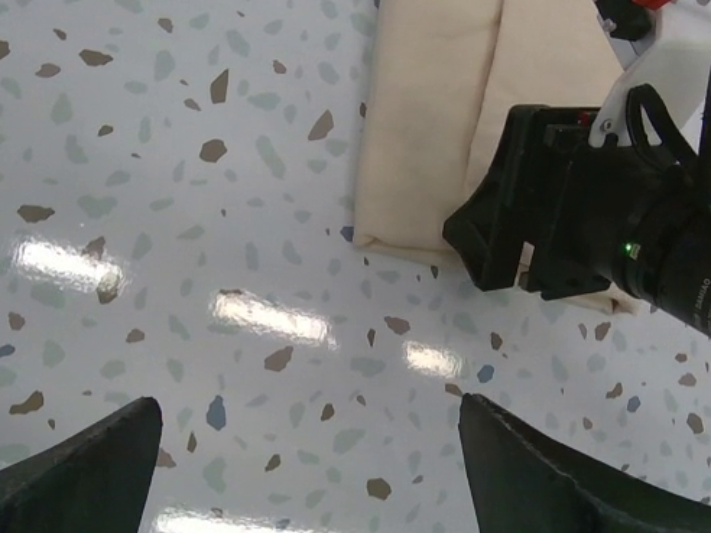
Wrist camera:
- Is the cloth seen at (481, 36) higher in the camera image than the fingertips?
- Yes.
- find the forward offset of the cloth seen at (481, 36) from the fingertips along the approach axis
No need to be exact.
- Around 34 centimetres forward.
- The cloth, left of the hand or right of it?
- The answer is right.
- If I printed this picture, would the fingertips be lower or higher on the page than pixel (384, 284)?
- In the picture, the fingertips appear lower than pixel (384, 284).
